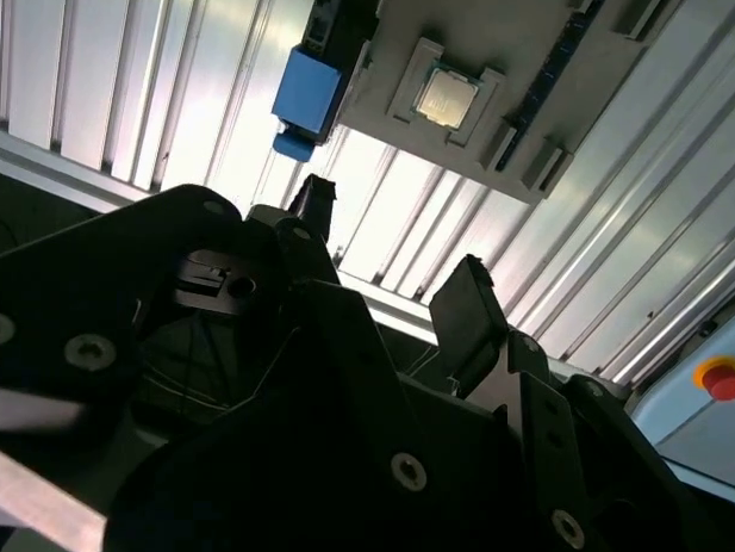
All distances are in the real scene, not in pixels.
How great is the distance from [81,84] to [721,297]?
54.9 cm

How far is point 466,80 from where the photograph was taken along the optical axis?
0.310 metres

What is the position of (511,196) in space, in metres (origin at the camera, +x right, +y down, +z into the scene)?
(0.111, -0.062, 0.365)

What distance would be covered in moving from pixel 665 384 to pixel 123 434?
47.2 cm

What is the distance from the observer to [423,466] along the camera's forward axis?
6.6cm

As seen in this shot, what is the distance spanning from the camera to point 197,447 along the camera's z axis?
62mm

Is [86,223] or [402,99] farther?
[402,99]

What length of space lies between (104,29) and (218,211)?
12.15 inches

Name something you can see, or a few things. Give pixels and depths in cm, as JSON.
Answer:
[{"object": "red button", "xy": [722, 377], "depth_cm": 38.9}, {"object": "disk", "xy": [309, 93], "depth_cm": 18.4}]

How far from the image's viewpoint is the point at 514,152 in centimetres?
32.1

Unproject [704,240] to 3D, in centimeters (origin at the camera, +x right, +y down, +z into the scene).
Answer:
(27.6, -2.9, 38.6)

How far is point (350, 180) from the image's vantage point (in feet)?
1.219

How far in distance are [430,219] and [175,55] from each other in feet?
0.738

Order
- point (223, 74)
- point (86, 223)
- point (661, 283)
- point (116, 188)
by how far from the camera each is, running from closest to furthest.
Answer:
point (86, 223) < point (223, 74) < point (116, 188) < point (661, 283)

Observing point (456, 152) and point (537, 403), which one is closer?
point (537, 403)

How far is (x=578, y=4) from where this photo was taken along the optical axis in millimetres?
284

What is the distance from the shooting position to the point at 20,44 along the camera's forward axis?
32.7 centimetres

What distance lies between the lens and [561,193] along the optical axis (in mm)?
370
